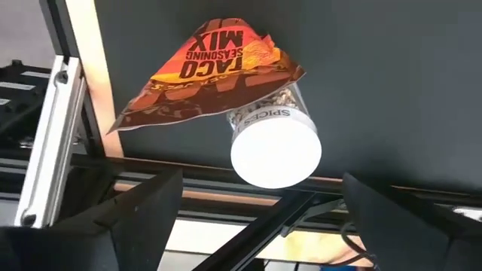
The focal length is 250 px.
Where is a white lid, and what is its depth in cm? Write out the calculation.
Position in the image: (276, 150)
Edges: (231, 147), (321, 147)
Span in the image = 321 - 231 = 90 px
Physical span ≈ 4.6 cm
Depth = focal length · physical span / span in the image = 250 · 4.6 / 90 = 12.8 cm
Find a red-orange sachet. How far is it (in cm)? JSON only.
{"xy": [207, 71], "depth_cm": 13.6}
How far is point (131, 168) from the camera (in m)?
0.260
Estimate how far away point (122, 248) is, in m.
0.062
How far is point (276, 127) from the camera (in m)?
0.118
